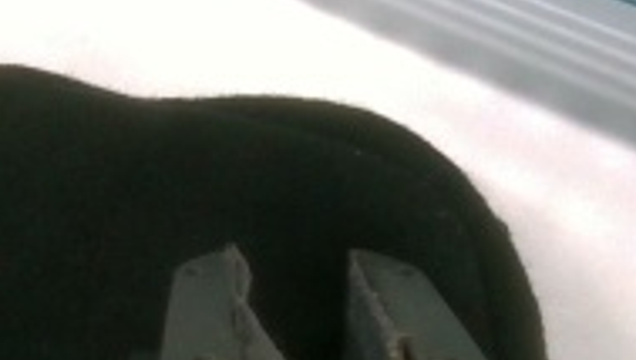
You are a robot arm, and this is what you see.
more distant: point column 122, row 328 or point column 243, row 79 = Point column 243, row 79.
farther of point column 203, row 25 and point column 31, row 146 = Point column 203, row 25.
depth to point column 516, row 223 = 14.4 centimeters.
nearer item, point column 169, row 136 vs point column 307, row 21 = Point column 169, row 136.
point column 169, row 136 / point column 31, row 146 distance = 2.8 centimeters.
